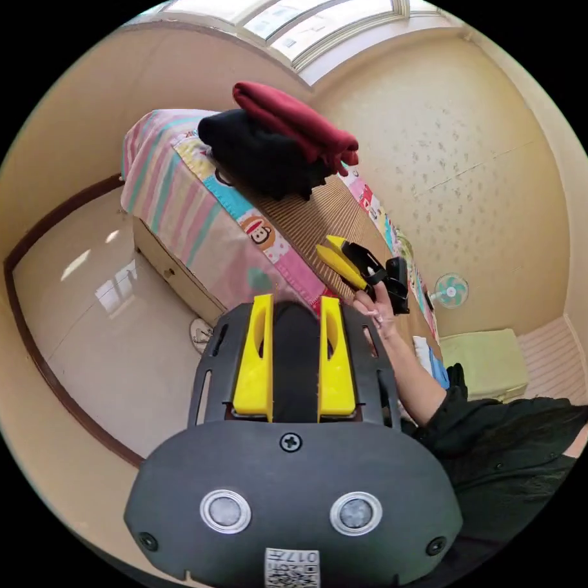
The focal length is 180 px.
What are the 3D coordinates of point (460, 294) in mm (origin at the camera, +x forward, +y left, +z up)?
(1410, -1730, 10)

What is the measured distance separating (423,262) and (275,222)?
202.3 centimetres

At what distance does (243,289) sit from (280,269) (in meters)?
0.12

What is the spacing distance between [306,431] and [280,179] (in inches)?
15.13

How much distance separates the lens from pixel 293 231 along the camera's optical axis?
1.353 ft

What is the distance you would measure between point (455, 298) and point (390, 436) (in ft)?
7.16

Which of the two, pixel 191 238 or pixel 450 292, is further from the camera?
pixel 450 292

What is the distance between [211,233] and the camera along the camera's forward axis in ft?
1.16

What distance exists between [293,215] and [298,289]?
20.0 centimetres

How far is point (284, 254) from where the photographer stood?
37.5 centimetres

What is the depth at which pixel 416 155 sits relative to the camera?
1145 mm

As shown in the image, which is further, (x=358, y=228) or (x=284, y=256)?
(x=358, y=228)

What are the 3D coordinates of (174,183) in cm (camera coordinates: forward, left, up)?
(29.4, 25.4, 23.4)

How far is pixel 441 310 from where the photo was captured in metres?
1.93

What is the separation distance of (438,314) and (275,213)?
2.60 m

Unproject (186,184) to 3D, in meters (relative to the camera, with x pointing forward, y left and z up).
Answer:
(0.291, 0.219, 0.222)

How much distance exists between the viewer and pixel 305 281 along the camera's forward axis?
0.40 m

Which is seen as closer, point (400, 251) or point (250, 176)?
point (250, 176)

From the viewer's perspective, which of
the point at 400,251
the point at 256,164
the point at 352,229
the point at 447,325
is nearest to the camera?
the point at 256,164

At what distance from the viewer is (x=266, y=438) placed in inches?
1.81

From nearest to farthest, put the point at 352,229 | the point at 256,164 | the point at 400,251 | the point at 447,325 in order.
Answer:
the point at 256,164 → the point at 352,229 → the point at 400,251 → the point at 447,325

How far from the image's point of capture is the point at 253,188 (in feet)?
1.19

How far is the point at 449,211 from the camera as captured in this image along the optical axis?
1288 mm
